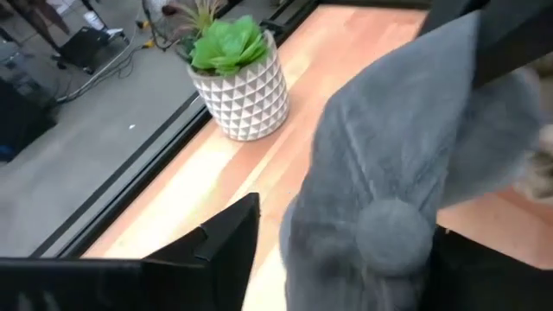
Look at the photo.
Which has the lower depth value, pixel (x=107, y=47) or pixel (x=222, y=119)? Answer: pixel (x=222, y=119)
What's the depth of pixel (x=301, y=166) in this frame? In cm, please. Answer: 40.3
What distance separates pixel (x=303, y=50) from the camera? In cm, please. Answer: 58.5
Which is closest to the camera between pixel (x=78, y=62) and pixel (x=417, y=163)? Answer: pixel (x=417, y=163)
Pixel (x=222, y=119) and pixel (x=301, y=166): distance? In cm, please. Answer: 14.0
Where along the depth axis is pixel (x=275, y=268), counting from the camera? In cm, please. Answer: 32.3
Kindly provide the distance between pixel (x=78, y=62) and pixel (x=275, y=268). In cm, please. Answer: 339.3
